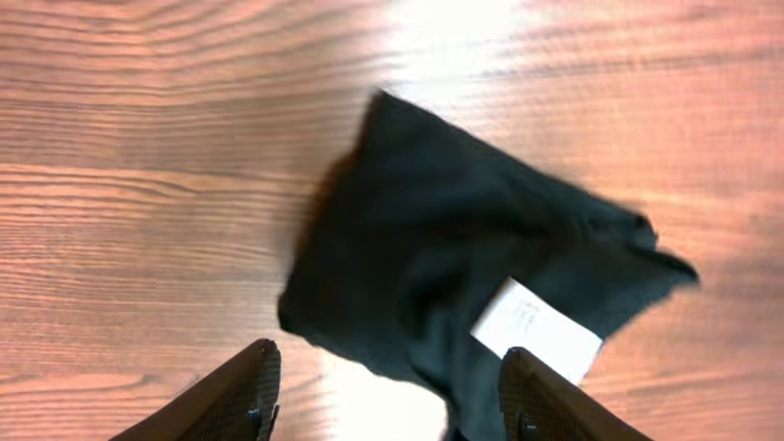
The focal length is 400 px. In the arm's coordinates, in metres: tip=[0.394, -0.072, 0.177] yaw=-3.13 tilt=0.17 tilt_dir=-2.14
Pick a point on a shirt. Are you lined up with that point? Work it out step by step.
Shirt: pixel (453, 270)
Where the gripper would land: (367, 189)
Error right in the picture ≈ 0.054 m
Error up in the picture ≈ -0.048 m
Picture right, in the arm's axes = (cos(yaw), sin(yaw)) = (cos(-3.13), sin(-3.13)) = (-1.000, -0.012)
Picture up, in the arm's axes = (-sin(yaw), cos(yaw)) = (0.012, -1.000)
Move = error right × picture right + error up × picture up = 0.054 × (-1.000, -0.012) + (-0.048) × (0.012, -1.000) = (-0.055, 0.047) m
Goal = tip + move = (0.394, -0.072) + (-0.055, 0.047) = (0.339, -0.025) m
Length of the move = √((-0.055)² + 0.047²) = 0.072 m
Lined up (within 0.02 m)? 0.072 ≥ 0.02, so no
